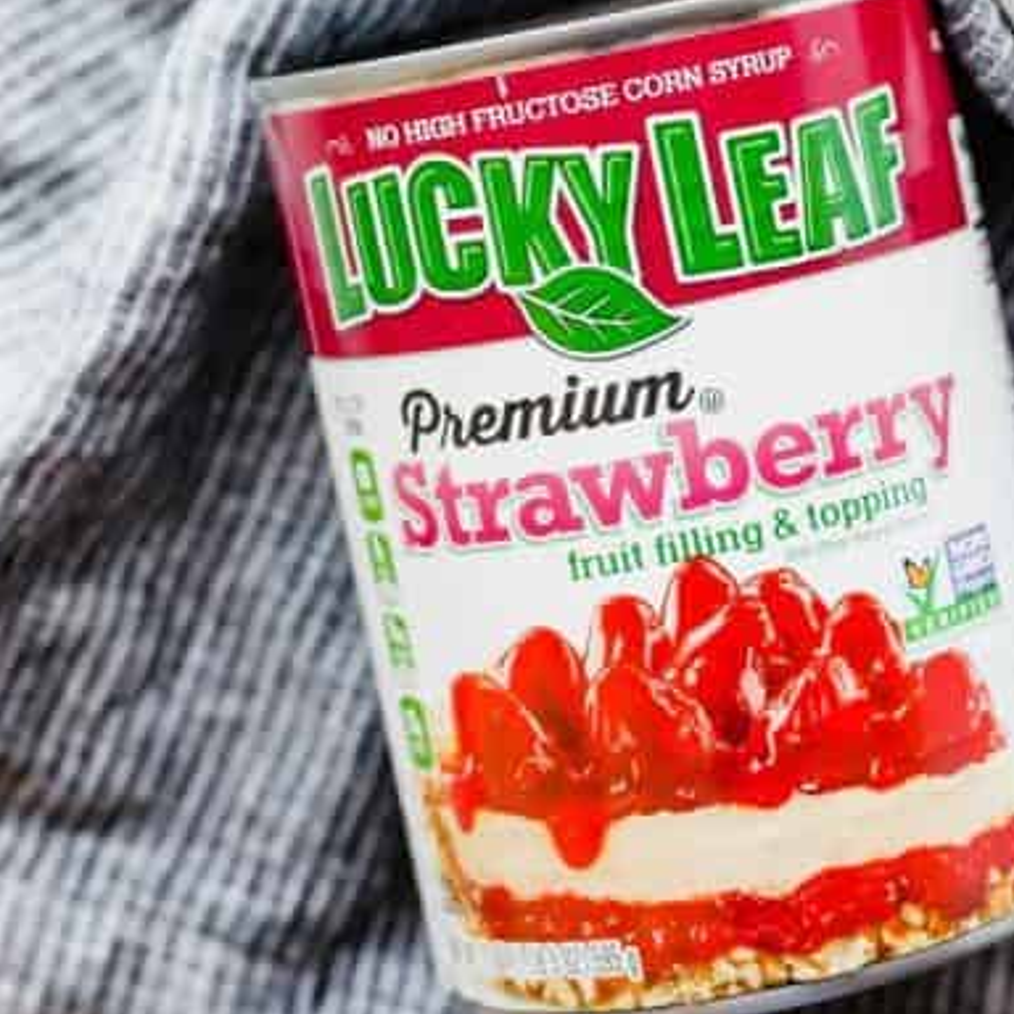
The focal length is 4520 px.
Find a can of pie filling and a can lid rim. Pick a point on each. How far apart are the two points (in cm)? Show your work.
Can of pie filling: at (687, 497), depth ≈ 51.7 cm
Can lid rim: at (587, 30), depth ≈ 51.1 cm
Gap across the image ≈ 5.5 cm
Depth gap = 51.7 - 51.1 = 0.6 cm
Distance = √(gap across the image² + depth gap²) = √(5.5² + 0.6²) = 5.5 cm
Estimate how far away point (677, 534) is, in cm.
51.7
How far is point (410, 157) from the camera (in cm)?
51.7
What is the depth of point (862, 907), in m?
0.521
